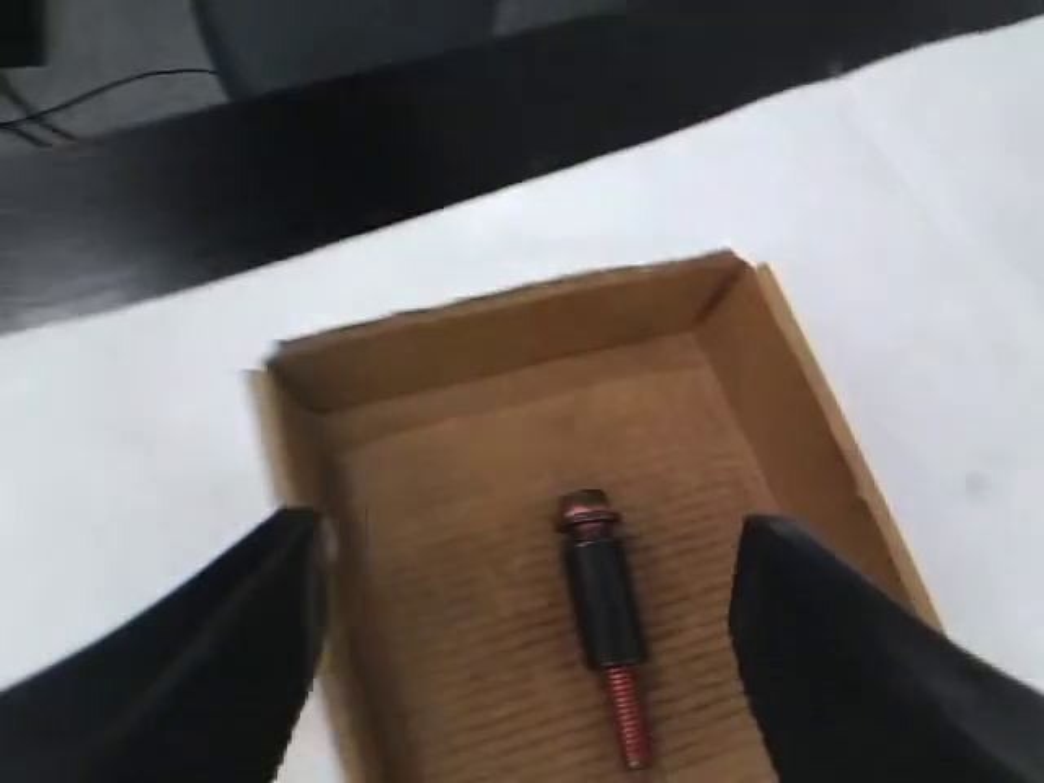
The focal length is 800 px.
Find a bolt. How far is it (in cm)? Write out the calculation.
Position in the image: (592, 550)
Edges: (580, 636), (639, 624)
Size in pixels = sqrt((639 - 580)**2 + (636 - 624)**2) = 60 px
Physical size ~ 1.7 cm
Distance from the camera = focal length * physical size / size in pixels = 800 * 1.7 / 60 = 22.7 cm
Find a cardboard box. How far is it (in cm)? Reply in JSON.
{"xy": [664, 387], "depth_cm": 27.0}
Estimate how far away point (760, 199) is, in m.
0.310
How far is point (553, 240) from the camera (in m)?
0.289
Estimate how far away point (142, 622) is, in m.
0.084
